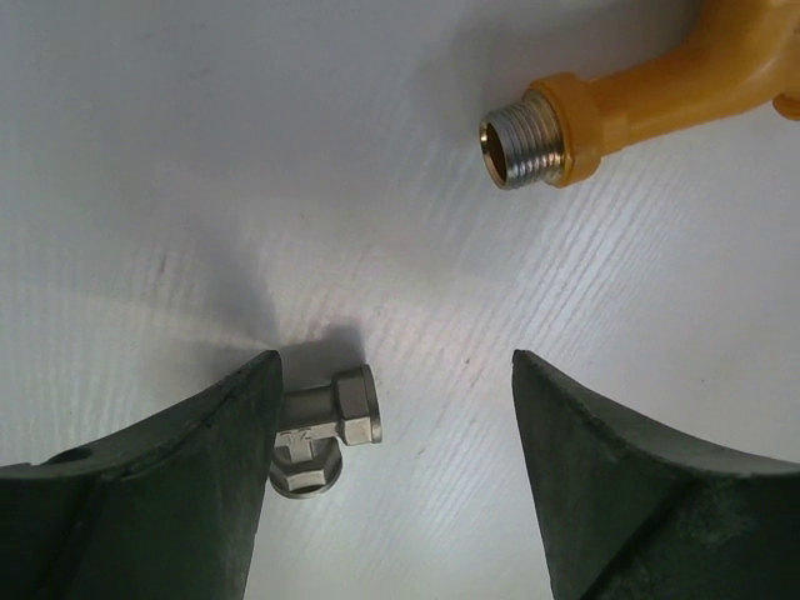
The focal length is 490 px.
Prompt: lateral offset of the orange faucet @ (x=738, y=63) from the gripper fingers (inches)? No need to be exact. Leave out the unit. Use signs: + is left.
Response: -3

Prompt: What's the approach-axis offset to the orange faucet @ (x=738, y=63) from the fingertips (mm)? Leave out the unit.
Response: 35

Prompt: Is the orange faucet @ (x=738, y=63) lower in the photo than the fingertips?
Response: no

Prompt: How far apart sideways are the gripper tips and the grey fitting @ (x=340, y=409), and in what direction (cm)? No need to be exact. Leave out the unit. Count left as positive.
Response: +2

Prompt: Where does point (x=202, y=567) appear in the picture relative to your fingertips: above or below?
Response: below

